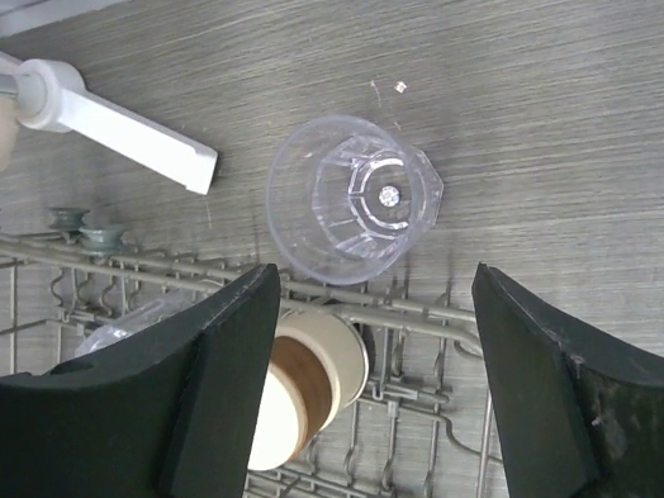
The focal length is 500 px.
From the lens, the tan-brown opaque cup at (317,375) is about eleven inches away.
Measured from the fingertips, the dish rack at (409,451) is nine inches away.
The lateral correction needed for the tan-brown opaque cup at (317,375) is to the left.
